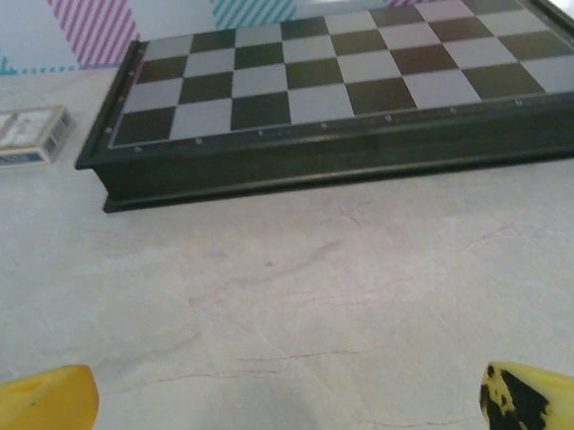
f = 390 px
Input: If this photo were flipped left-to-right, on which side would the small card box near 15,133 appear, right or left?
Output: Right
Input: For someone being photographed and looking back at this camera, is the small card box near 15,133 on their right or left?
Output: Right
